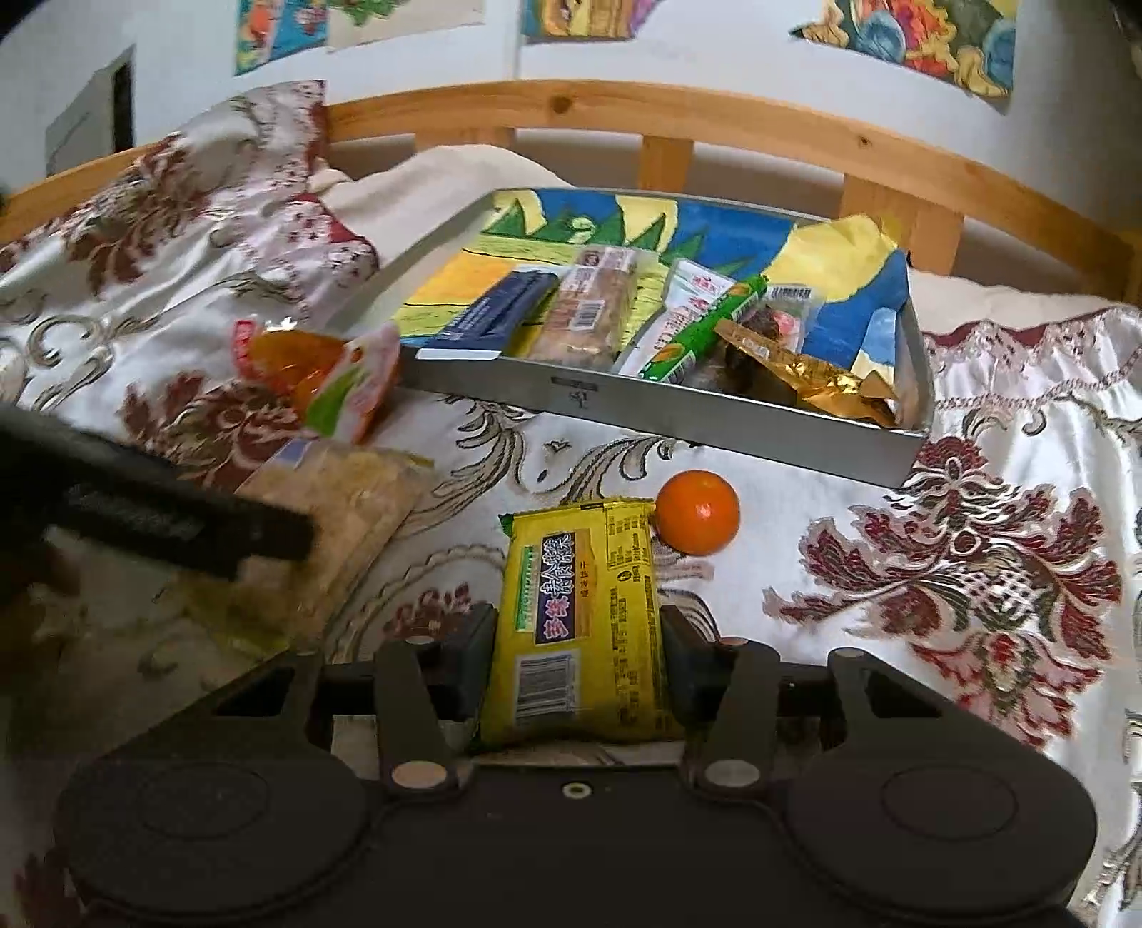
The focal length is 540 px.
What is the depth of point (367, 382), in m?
0.24
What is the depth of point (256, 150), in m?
0.38
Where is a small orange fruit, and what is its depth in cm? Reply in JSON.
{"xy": [696, 507], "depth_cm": 19.3}
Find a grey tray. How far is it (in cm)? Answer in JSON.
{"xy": [822, 442], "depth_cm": 21.5}
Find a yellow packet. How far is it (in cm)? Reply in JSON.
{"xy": [577, 662], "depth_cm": 12.4}
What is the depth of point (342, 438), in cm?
23.2
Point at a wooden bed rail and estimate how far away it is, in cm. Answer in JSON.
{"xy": [921, 188], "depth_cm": 33.1}
